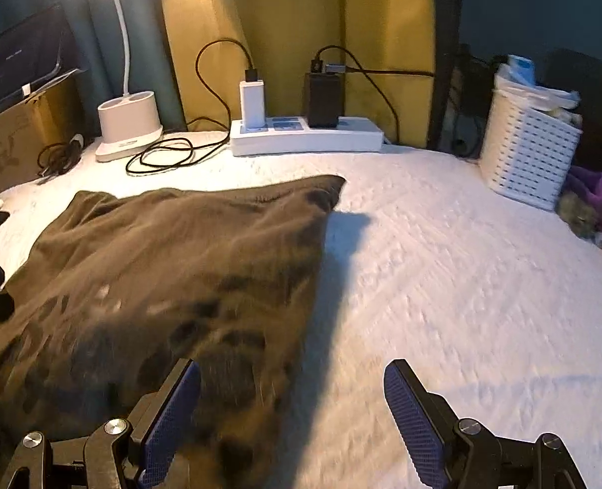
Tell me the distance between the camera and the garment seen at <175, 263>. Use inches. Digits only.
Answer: 6.3
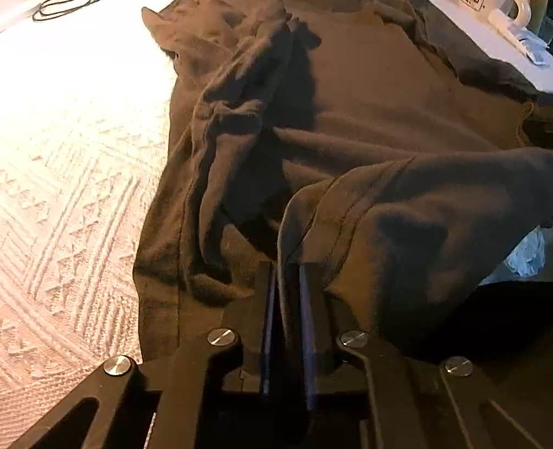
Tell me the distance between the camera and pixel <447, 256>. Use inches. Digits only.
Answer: 5.1
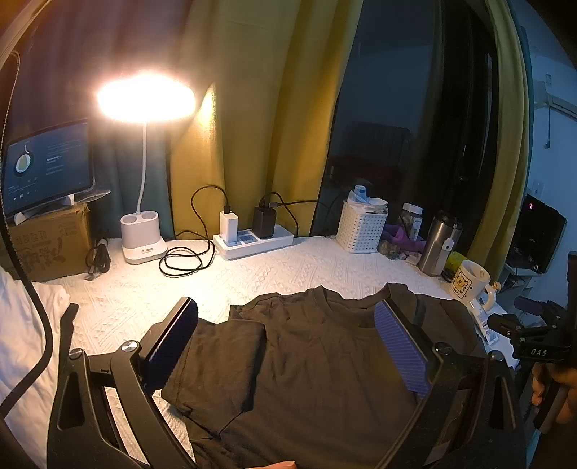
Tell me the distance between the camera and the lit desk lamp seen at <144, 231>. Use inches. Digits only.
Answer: 15.7
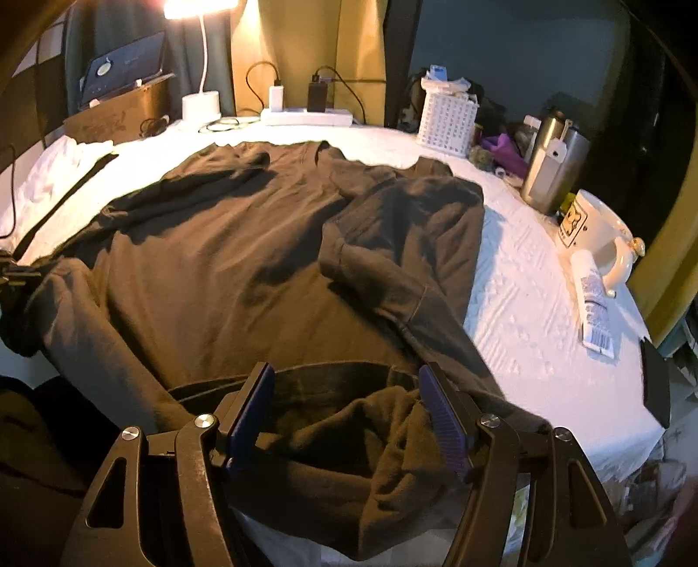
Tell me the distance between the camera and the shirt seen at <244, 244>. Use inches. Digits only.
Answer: 8.0
